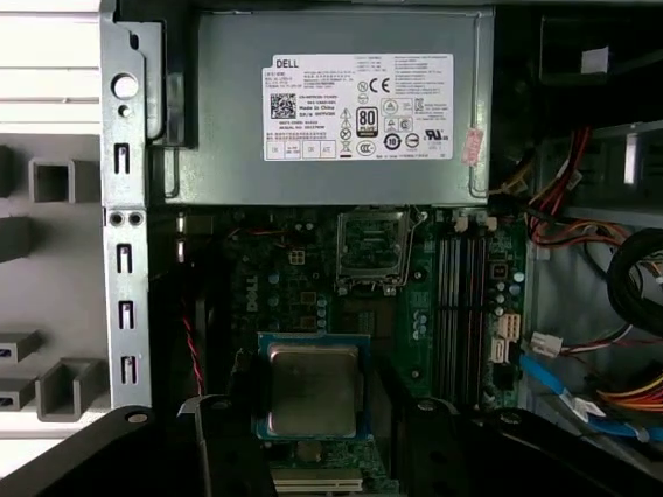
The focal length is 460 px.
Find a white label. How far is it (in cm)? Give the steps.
Position in the image: (369, 106)
Edges: (263, 108), (452, 106)
Size in pixels = √((452 − 263)² + (108 − 106)²) = 189 px
Real size ≈ 7.7 cm
Distance from the camera = focal length × real size / size in pixels = 460 × 7.7 / 189 = 18.7 cm
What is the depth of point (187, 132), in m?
0.181
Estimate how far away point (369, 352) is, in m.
0.156
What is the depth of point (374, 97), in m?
0.188
